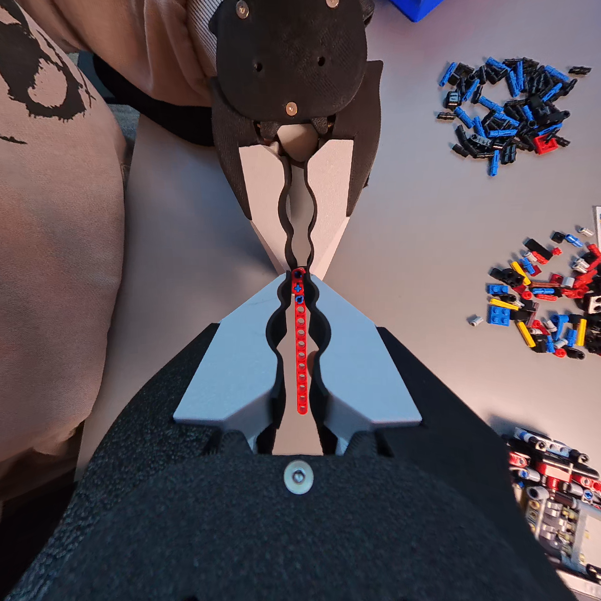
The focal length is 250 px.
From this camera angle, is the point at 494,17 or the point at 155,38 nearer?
the point at 155,38

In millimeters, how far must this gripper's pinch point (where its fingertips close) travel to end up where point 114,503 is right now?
122

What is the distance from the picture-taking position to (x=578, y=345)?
221mm

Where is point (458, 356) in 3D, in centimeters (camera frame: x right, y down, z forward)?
(14.2, 5.0, 22.6)

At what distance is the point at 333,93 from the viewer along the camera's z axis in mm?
122

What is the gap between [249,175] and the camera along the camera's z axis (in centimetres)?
14.7

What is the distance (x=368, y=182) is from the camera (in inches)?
9.54

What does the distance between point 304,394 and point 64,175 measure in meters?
0.24

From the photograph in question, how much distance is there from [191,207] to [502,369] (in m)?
0.32

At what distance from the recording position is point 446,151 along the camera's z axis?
0.798 feet

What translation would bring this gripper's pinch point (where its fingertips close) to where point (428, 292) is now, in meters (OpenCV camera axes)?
(0.118, 0.007, 0.080)

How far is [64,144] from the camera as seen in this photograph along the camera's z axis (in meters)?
0.19

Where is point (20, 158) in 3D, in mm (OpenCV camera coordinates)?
(-190, -96, 171)

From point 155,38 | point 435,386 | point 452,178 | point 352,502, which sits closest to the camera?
point 352,502

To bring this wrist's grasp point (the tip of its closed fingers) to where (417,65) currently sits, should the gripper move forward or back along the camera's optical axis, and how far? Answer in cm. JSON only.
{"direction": "forward", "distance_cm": 9.9}

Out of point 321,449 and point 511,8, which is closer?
point 321,449

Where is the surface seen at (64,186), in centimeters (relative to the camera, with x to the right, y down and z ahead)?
(-18.1, -8.7, 19.4)

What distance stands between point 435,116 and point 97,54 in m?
0.31

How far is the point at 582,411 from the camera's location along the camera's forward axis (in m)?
0.22

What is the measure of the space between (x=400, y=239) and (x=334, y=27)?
16.1 centimetres

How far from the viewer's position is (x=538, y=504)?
0.590ft

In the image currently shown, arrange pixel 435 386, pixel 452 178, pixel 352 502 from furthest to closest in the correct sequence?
pixel 452 178, pixel 435 386, pixel 352 502

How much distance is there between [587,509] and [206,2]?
0.43 m

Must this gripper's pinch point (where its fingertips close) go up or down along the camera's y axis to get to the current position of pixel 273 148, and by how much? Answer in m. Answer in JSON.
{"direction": "up", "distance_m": 0.078}

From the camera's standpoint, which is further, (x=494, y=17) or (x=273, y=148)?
(x=494, y=17)

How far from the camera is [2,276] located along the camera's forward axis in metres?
0.16

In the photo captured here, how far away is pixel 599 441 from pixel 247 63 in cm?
37.9
